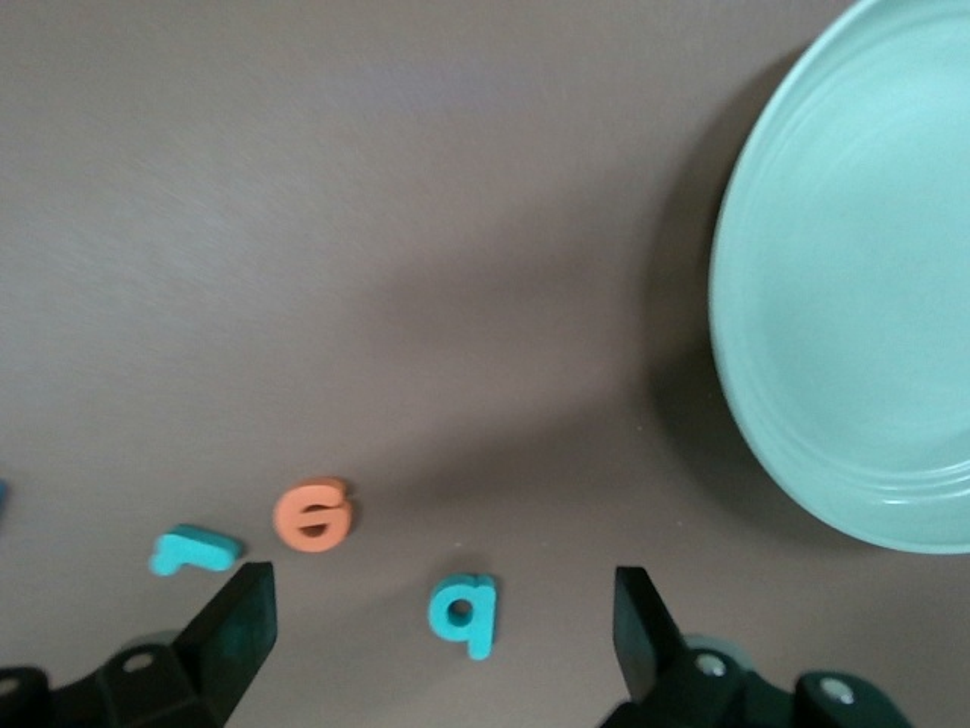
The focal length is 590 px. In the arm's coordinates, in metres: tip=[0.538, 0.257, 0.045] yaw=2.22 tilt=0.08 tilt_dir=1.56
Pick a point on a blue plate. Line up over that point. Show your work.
Blue plate: pixel (840, 269)
Spot straight below the gripper: (448, 502)
Offset right in the image ≈ 0.140 m
Offset up in the image ≈ 0.084 m
Image right, in the arm's axes = (cos(yaw), sin(yaw)) = (cos(2.22), sin(2.22)) = (-0.605, 0.797)
Image up, in the arm's axes = (-sin(yaw), cos(yaw)) = (-0.797, -0.605)
Move = offset right * image right + offset up * image up = 0.140 * (-0.605, 0.797) + 0.084 * (-0.797, -0.605) = (-0.152, 0.061) m
New position = tip + move = (0.538, 0.257) + (-0.152, 0.061) = (0.386, 0.318) m
Distance to move = sqrt((-0.152)^2 + 0.061^2) = 0.164 m
Lined up before moving (within 0.02 m)? 0.164 >= 0.02, so no
